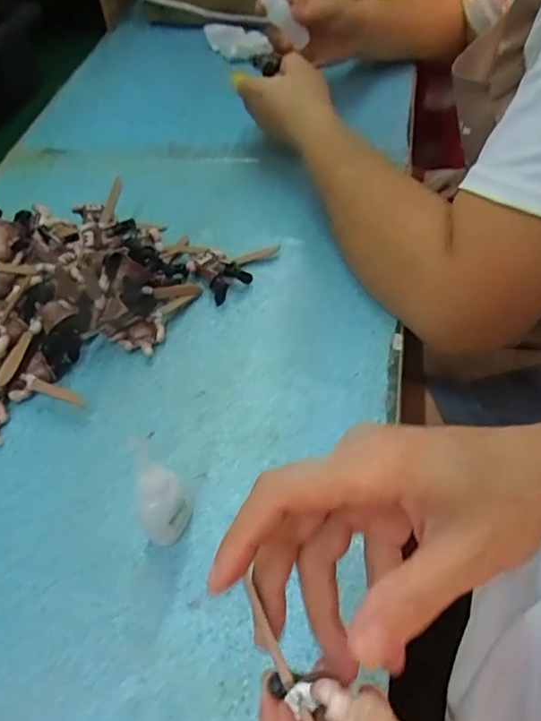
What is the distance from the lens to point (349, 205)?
0.445 metres

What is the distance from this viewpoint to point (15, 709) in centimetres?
29.0

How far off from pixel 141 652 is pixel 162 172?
0.438 meters

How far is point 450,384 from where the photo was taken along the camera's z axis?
0.607m

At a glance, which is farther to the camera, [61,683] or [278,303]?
[278,303]

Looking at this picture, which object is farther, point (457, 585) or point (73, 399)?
point (73, 399)

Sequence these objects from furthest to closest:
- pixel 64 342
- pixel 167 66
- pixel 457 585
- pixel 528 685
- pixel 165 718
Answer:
pixel 167 66 > pixel 64 342 > pixel 528 685 > pixel 165 718 > pixel 457 585

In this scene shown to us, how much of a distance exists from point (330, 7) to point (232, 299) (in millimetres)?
354

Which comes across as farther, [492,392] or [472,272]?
[492,392]

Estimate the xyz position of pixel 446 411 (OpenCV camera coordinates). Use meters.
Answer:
(0.189, 0.055, 0.619)

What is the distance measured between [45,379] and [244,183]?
0.277 m

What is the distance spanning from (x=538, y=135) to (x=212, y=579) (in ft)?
1.073

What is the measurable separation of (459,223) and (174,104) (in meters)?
0.373

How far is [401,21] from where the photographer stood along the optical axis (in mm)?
682

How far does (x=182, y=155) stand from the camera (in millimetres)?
594

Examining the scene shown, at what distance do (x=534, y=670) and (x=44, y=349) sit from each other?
0.388m

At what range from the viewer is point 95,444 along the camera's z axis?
389 millimetres

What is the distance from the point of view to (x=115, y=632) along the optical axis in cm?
31.5

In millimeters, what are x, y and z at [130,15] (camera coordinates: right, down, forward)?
(-193, -473, 767)

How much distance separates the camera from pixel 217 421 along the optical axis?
39.7cm

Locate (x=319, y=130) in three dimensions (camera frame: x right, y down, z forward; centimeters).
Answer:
(3.9, -18.7, 46.0)

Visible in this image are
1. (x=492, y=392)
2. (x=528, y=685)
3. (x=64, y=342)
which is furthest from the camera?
(x=492, y=392)

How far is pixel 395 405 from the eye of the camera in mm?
403
